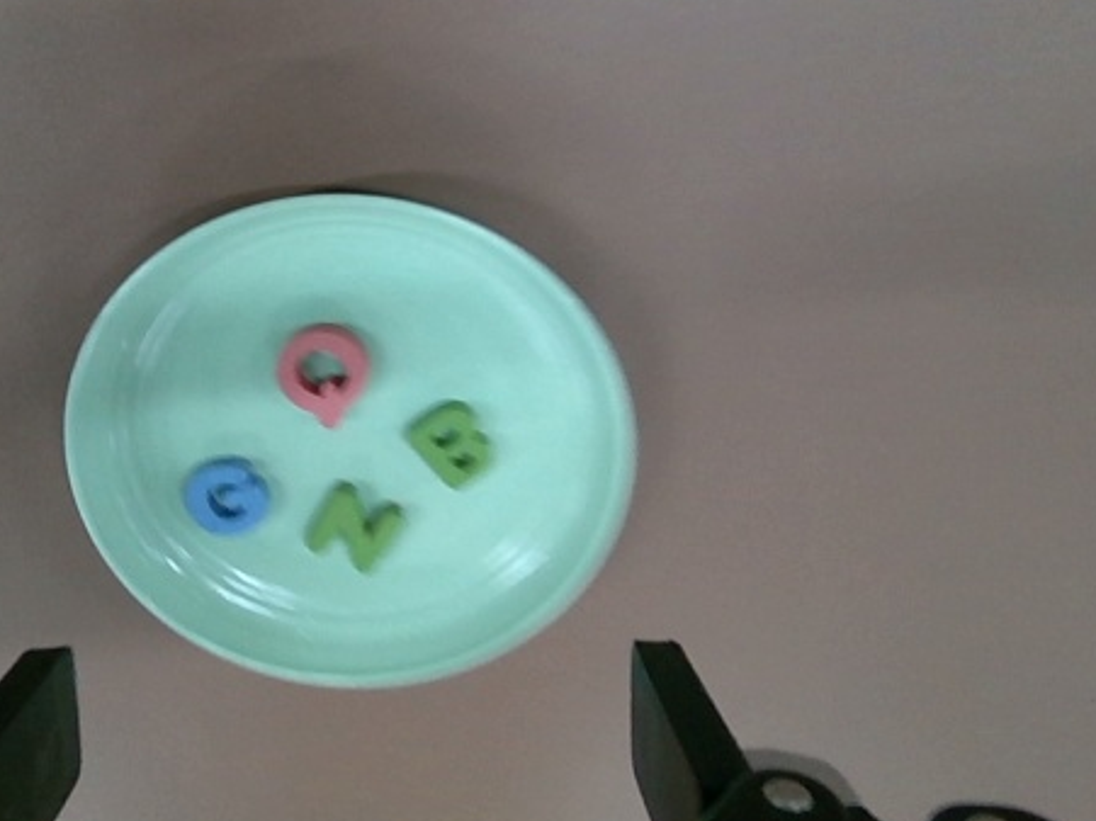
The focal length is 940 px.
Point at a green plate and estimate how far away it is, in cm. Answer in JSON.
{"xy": [462, 319], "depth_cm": 33.5}
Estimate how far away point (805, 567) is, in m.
0.379
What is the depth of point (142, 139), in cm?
31.6
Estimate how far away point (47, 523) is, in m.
0.375
